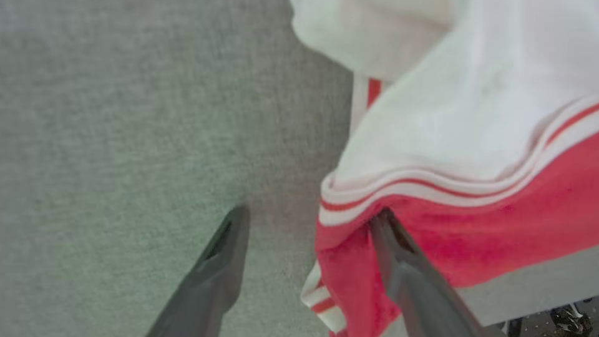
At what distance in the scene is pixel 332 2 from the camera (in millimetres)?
71

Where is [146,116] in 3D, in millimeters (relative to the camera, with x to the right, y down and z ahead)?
(-41, -14, 83)

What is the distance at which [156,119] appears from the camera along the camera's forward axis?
0.273ft

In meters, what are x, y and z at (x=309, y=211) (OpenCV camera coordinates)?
(0.003, 0.014, 0.100)

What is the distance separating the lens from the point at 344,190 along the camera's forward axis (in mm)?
87

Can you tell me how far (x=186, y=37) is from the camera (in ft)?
0.253

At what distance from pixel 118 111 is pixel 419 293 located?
0.089 m

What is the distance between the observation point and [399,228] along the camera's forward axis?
8.5cm

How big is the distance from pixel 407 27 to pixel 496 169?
0.056 m

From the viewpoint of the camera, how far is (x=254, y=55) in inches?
3.11

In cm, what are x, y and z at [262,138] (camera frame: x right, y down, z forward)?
(-1.0, -0.9, 8.7)

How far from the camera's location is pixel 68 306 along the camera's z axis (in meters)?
0.107

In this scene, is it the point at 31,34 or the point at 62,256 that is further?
the point at 62,256

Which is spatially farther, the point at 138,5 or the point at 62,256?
the point at 62,256

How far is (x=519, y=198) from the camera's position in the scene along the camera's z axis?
10.3cm

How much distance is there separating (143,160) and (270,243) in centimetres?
4.7

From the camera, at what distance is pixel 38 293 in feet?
0.338

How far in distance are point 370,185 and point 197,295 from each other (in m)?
0.053

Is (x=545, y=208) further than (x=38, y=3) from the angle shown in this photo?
Yes

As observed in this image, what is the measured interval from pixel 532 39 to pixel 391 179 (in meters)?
0.054

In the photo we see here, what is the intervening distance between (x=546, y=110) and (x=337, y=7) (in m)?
0.074
